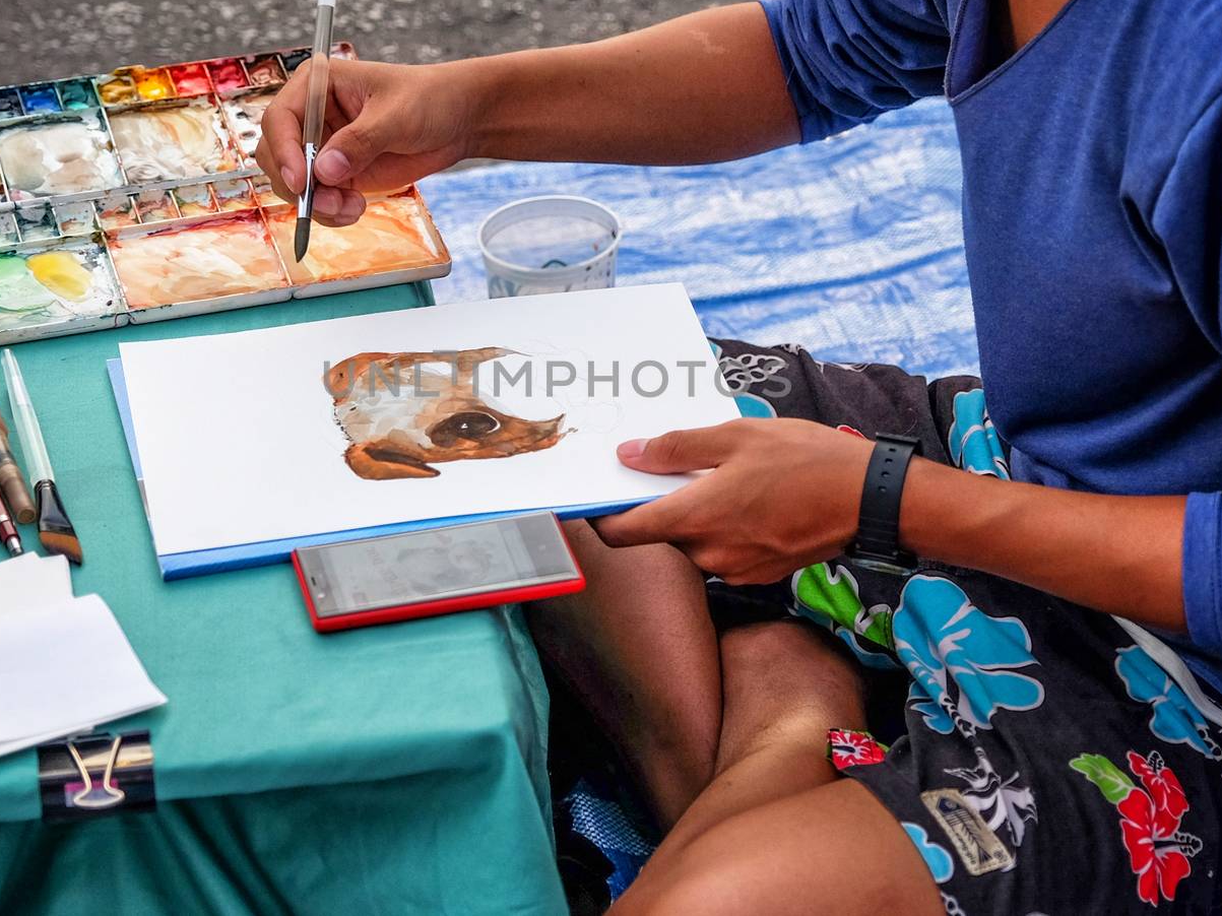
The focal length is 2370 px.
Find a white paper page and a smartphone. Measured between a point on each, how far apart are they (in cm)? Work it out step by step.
White paper page: pixel (291, 436), depth: about 113.6 cm
Smartphone: pixel (437, 572), depth: about 105.2 cm
Difference in the image plane: about 9.4 cm
Depth difference = 113.6 - 105.2 = 8.4 cm
Distance = sqrt(difference in the image plane^2 + depth difference^2) = sqrt(9.4^2 + 8.4^2) = 12.6 cm
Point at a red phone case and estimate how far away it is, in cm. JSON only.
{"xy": [436, 603], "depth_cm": 103.5}
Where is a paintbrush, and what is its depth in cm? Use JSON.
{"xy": [317, 81], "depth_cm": 125.5}
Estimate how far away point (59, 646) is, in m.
1.013
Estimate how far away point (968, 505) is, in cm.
114.1
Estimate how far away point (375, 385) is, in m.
1.172
